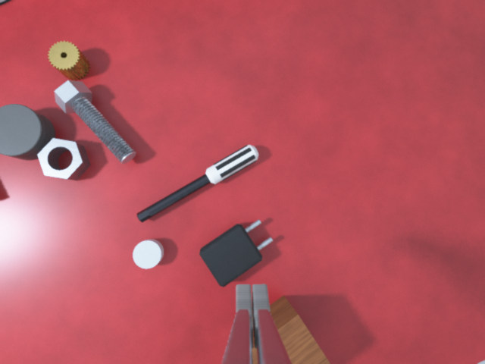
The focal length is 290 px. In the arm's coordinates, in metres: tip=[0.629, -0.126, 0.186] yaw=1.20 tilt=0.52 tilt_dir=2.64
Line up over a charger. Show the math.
Charger: pixel (232, 253)
Going straight down, the gripper lands at: (235, 255)
Offset right in the picture ≈ -0.003 m
Offset up in the picture ≈ 0.002 m
Picture right, in the arm's axes = (cos(yaw), sin(yaw)) = (cos(1.20), sin(1.20)) = (0.362, 0.932)
Picture up, in the arm's axes = (-sin(yaw), cos(yaw)) = (-0.932, 0.362)
Move = offset right * picture right + offset up * picture up = -0.003 * (0.362, 0.932) + 0.002 * (-0.932, 0.362) = (-0.003, -0.002) m
Goal = tip + move = (0.629, -0.126) + (-0.003, -0.002) = (0.626, -0.128) m
Length of the move = sqrt((-0.003)^2 + (-0.002)^2) = 0.004 m
Lined up before the move (within 0.02 m)? 0.004 < 0.02, so yes
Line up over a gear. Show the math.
Gear: pixel (69, 61)
Going straight down, the gripper lands at: (235, 255)
Offset right in the picture ≈ -0.143 m
Offset up in the picture ≈ 0.166 m
Picture right, in the arm's axes = (cos(yaw), sin(yaw)) = (cos(1.20), sin(1.20)) = (0.362, 0.932)
Picture up, in the arm's axes = (-sin(yaw), cos(yaw)) = (-0.932, 0.362)
Move = offset right * picture right + offset up * picture up = -0.143 * (0.362, 0.932) + 0.166 * (-0.932, 0.362) = (-0.206, -0.073) m
Goal = tip + move = (0.629, -0.126) + (-0.206, -0.073) = (0.423, -0.199) m
Length of the move = sqrt((-0.206)^2 + (-0.073)^2) = 0.219 m
Lined up before the move (within 0.02 m)? 0.219 >= 0.02, so no
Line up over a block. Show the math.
Block: pixel (293, 335)
Going straight down, the gripper lands at: (235, 255)
Offset right in the picture ≈ 0.042 m
Offset up in the picture ≈ -0.056 m
Picture right, in the arm's axes = (cos(yaw), sin(yaw)) = (cos(1.20), sin(1.20)) = (0.362, 0.932)
Picture up, in the arm's axes = (-sin(yaw), cos(yaw)) = (-0.932, 0.362)
Move = offset right * picture right + offset up * picture up = 0.042 * (0.362, 0.932) + (-0.056) * (-0.932, 0.362) = (0.067, 0.019) m
Goal = tip + move = (0.629, -0.126) + (0.067, 0.019) = (0.696, -0.107) m
Length of the move = sqrt(0.067^2 + 0.019^2) = 0.070 m
Lined up before the move (within 0.02 m)? 0.070 >= 0.02, so no
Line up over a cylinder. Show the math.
Cylinder: pixel (23, 132)
Going straight down, the gripper lands at: (235, 255)
Offset right in the picture ≈ -0.175 m
Offset up in the picture ≈ 0.103 m
Picture right, in the arm's axes = (cos(yaw), sin(yaw)) = (cos(1.20), sin(1.20)) = (0.362, 0.932)
Picture up, in the arm's axes = (-sin(yaw), cos(yaw)) = (-0.932, 0.362)
Move = offset right * picture right + offset up * picture up = -0.175 * (0.362, 0.932) + 0.103 * (-0.932, 0.362) = (-0.159, -0.126) m
Goal = tip + move = (0.629, -0.126) + (-0.159, -0.126) = (0.470, -0.252) m
Length of the move = sqrt((-0.159)^2 + (-0.126)^2) = 0.203 m
Lined up before the move (within 0.02 m)? 0.203 >= 0.02, so no
